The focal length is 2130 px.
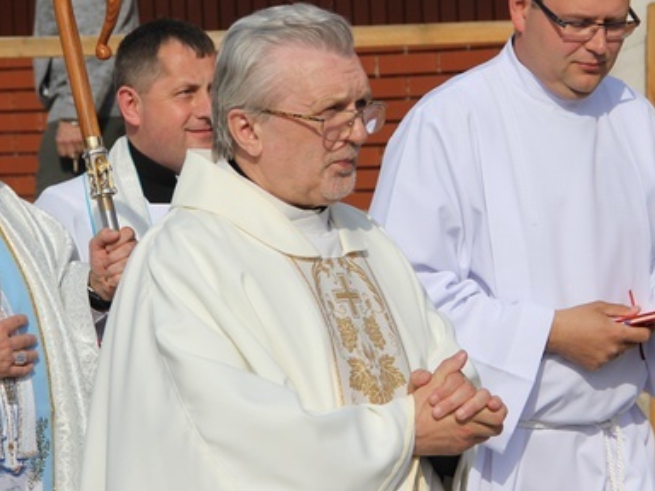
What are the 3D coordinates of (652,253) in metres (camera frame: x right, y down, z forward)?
(0.82, 0.02, 5.38)

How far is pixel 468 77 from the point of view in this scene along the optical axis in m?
5.30

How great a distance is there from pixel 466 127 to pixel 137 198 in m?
0.98

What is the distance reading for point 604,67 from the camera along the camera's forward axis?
5.11 meters

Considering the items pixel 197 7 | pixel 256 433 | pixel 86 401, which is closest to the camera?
pixel 256 433

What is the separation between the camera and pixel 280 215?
3.94 metres

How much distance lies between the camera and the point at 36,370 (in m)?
4.74

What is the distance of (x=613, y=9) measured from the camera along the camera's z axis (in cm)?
499

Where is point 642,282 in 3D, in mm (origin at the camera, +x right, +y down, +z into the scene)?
(787, 92, 5322)

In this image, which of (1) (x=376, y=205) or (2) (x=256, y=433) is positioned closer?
(2) (x=256, y=433)

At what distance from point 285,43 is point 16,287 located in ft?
3.98

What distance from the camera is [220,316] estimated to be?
376cm

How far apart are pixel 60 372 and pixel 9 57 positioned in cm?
337

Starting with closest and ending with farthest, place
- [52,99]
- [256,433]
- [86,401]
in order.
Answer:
[256,433] < [86,401] < [52,99]

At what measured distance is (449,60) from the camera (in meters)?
8.84

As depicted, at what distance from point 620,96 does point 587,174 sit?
0.97 feet

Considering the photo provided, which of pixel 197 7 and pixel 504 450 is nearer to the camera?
pixel 504 450

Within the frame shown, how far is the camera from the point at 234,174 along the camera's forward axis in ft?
12.9

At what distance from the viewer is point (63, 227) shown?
518 cm

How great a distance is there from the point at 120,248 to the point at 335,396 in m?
1.17

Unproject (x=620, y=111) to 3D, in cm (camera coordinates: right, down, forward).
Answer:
(74, -34, 538)

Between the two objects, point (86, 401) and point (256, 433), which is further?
point (86, 401)

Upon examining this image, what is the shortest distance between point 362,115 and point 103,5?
4279 mm
